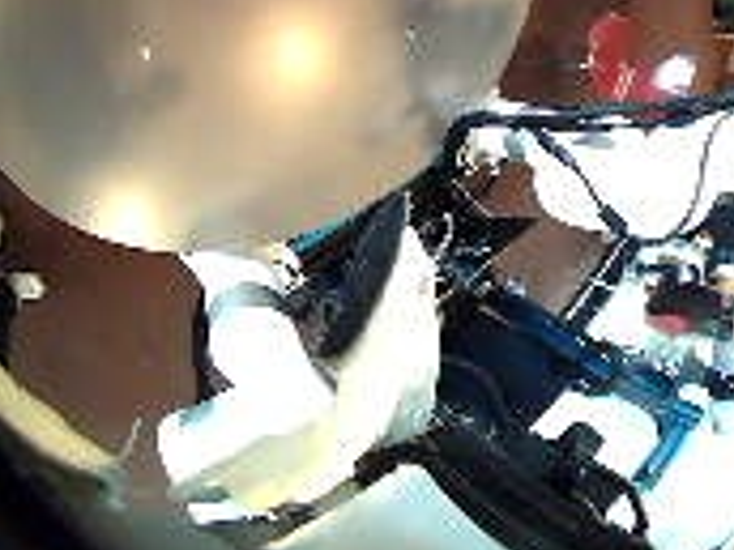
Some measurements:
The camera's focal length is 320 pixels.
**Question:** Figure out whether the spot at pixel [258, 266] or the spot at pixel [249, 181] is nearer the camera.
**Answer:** the spot at pixel [249, 181]

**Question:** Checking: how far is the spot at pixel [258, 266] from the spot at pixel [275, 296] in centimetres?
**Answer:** 5.8 cm

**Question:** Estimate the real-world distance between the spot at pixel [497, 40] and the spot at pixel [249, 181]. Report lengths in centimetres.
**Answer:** 40.1 cm

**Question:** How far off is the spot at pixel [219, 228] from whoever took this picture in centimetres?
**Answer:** 38.6 cm

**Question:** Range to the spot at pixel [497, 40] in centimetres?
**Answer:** 36.5 cm

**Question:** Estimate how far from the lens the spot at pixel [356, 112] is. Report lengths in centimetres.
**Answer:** 36.2 cm

